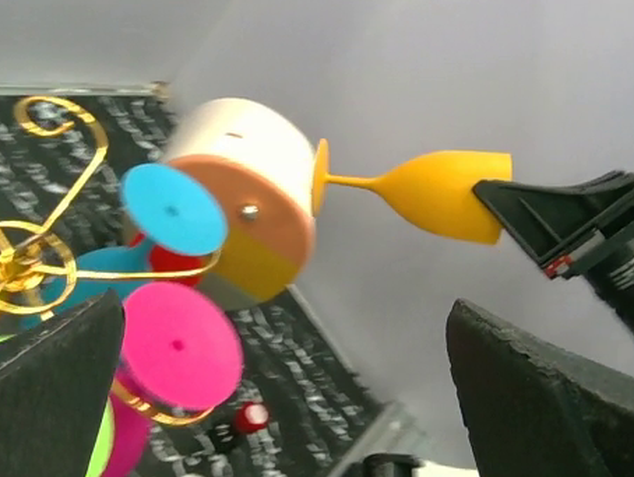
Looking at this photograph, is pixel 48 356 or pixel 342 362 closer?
pixel 48 356

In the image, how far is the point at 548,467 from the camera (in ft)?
0.299

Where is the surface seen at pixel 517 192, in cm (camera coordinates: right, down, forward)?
(16.0, -3.7, 44.5)

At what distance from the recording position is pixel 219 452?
0.668 meters

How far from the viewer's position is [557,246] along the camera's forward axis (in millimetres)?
432

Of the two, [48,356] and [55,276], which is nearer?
[48,356]

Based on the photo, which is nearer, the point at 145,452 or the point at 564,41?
the point at 145,452

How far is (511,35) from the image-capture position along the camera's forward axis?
2.429 ft

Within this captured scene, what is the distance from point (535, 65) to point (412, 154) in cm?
21.1

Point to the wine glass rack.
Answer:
(4, 263)

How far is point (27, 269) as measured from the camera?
27.4 cm

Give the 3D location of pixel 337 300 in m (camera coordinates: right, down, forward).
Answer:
(0.035, 0.110, 0.984)

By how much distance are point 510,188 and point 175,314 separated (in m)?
0.287

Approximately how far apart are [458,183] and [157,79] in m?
0.768

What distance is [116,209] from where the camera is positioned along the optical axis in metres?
0.787

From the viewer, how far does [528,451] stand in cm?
9.8

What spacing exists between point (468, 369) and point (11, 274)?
0.239 metres

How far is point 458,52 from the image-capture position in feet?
2.565
